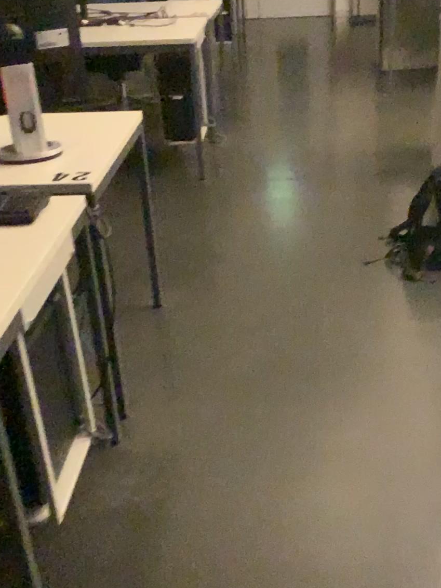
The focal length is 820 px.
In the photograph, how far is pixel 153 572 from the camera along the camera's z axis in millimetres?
1884

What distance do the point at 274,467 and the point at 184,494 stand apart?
0.86 feet

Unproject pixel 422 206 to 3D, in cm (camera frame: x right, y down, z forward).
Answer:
(81, -35, 329)

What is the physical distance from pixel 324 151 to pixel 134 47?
1.27 meters

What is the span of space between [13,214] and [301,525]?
1.03 meters

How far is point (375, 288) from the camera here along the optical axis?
3.20 m

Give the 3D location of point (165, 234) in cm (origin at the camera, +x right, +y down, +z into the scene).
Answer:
(-26, -28, 390)

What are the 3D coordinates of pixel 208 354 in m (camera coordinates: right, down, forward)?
(-0.04, 0.21, 2.82)

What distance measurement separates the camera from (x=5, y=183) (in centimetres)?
221

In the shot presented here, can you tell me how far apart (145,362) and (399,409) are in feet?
2.89

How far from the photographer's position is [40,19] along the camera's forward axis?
2.35 meters

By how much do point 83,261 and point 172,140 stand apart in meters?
2.65

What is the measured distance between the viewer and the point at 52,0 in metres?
2.35

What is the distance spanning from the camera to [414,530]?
1.95 meters

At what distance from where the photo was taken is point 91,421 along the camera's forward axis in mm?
2329

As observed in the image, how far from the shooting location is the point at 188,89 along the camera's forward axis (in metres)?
4.73

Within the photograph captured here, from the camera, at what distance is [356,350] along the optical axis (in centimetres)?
277
